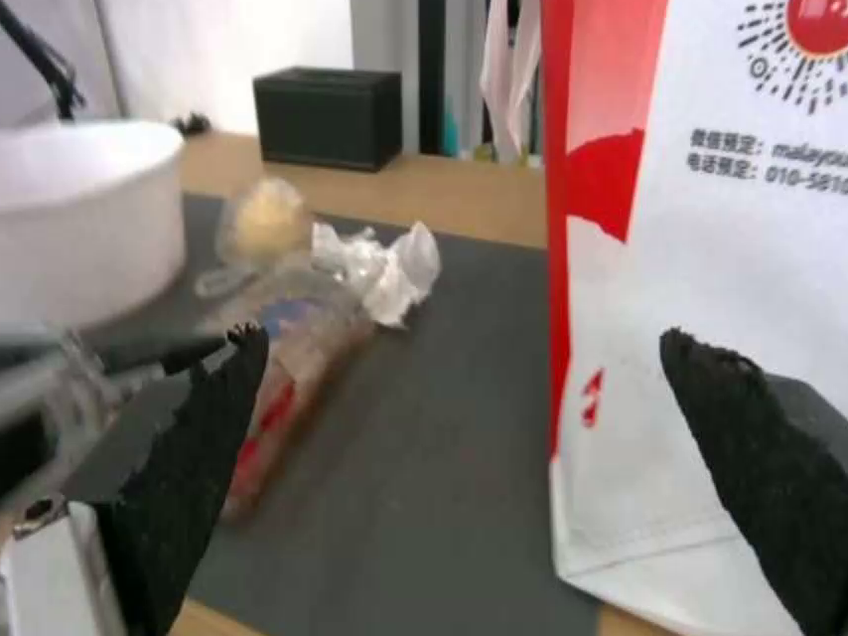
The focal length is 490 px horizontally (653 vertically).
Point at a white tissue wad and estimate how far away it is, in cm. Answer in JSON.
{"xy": [393, 277], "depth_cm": 43.1}
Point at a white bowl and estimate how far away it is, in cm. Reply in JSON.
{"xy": [69, 236], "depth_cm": 37.5}
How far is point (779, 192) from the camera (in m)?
0.159
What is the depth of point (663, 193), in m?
0.181
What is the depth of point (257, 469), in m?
0.291
